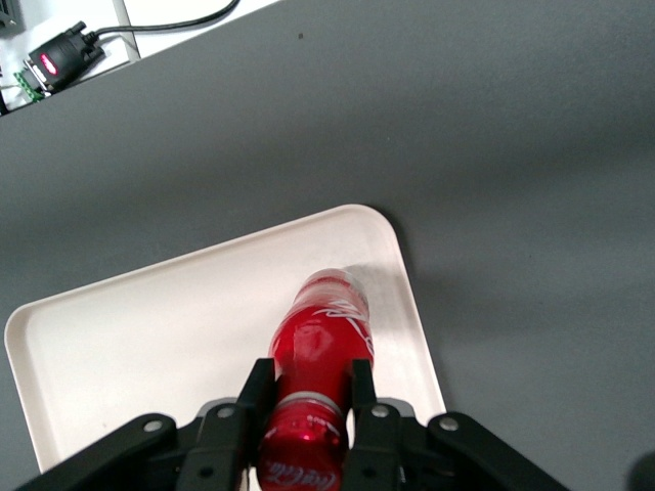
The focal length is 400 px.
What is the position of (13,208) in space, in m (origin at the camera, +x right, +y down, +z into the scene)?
(-0.300, -0.036, 0.368)

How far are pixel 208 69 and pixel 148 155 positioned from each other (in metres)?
0.09

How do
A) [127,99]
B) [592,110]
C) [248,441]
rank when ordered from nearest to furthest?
1. [248,441]
2. [592,110]
3. [127,99]

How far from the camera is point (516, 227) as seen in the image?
29.5 centimetres

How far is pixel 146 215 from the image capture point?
0.35 m

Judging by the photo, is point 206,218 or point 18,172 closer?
point 206,218

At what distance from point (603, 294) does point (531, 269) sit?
53 mm

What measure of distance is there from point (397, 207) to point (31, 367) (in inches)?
14.59

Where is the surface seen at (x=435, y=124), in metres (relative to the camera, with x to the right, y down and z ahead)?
(0.080, -0.094, 0.303)

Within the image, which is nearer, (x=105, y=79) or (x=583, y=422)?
(x=583, y=422)

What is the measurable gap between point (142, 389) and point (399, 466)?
0.34 metres

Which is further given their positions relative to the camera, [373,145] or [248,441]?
[373,145]

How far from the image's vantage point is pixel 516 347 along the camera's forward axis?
0.977 feet

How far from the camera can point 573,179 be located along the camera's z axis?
0.943ft

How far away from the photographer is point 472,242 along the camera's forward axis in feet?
0.99

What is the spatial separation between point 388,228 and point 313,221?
0.198ft

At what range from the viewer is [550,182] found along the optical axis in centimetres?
29.0

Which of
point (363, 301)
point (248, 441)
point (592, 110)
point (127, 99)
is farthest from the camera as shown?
point (127, 99)

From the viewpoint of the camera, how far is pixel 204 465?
0.261ft

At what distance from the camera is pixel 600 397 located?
289 mm

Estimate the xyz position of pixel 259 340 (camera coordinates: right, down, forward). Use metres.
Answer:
(-0.061, 0.079, 0.330)

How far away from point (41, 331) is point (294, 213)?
26.9 cm

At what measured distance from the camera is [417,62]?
304mm
